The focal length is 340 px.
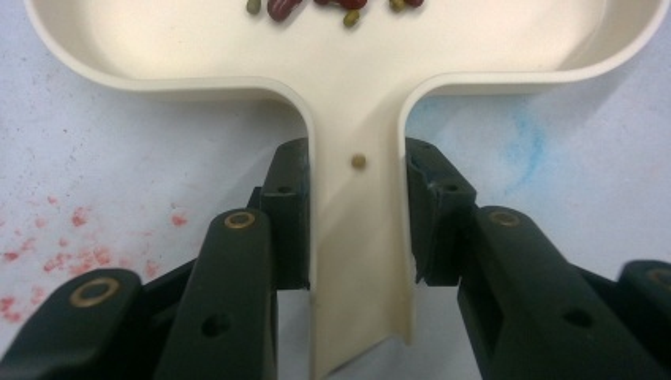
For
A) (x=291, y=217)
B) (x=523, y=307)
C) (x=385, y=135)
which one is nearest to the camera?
(x=523, y=307)

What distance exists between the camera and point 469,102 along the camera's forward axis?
0.11m

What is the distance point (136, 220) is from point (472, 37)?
0.388 ft

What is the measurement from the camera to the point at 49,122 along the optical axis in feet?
0.37

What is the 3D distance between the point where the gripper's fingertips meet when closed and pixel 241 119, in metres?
0.04

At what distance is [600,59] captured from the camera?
0.09m

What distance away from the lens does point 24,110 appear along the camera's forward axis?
0.11m

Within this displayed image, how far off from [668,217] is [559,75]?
0.07 m

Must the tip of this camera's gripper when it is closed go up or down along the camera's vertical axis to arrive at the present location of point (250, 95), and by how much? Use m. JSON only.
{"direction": "up", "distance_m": 0.022}

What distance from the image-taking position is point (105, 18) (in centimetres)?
9.9

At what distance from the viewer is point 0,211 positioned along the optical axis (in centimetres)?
11.1

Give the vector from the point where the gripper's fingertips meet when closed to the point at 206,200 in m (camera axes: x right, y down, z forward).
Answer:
(-0.046, 0.008, 0.003)

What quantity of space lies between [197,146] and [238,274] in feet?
0.23

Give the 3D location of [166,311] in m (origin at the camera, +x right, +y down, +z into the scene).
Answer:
(-0.030, 0.022, 0.061)

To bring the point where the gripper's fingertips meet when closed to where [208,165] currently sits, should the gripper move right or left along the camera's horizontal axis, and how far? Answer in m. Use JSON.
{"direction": "left", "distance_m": 0.046}

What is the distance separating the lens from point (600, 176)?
109mm

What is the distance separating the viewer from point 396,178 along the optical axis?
9.7 centimetres

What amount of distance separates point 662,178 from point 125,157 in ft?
0.57

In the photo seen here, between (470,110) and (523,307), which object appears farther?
(470,110)

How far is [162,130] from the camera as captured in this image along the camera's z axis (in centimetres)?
11.1

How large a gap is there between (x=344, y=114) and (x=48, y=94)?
0.10m

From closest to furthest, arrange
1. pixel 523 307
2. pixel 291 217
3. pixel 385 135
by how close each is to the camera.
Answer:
pixel 523 307
pixel 291 217
pixel 385 135

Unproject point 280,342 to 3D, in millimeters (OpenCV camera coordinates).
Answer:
(-17, 48, 109)

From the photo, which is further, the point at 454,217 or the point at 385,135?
the point at 385,135

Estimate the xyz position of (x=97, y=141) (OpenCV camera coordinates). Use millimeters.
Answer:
(-78, -16, 111)

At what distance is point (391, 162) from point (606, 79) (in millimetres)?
77
